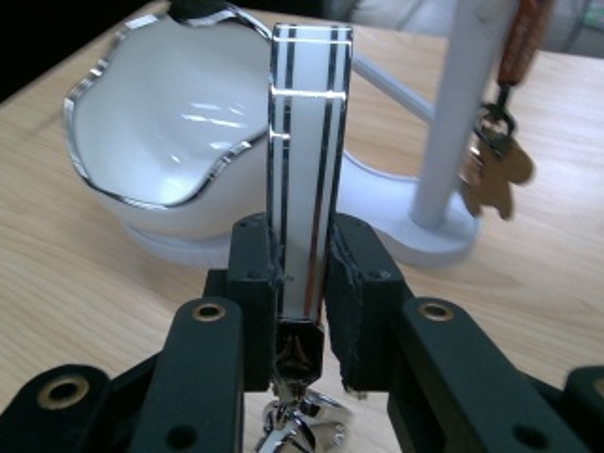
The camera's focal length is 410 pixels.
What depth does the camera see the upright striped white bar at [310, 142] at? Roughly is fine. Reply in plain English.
Roughly 3 inches.
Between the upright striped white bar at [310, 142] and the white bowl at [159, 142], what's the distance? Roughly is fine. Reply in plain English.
Just about 9 inches.
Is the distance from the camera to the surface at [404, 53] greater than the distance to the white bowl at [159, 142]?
Yes.
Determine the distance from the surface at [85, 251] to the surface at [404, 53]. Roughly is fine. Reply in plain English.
That's roughly 13 inches.
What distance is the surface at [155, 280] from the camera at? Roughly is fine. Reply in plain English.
10 inches.
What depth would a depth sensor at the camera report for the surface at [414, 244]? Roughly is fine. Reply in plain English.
It's 9 inches away.
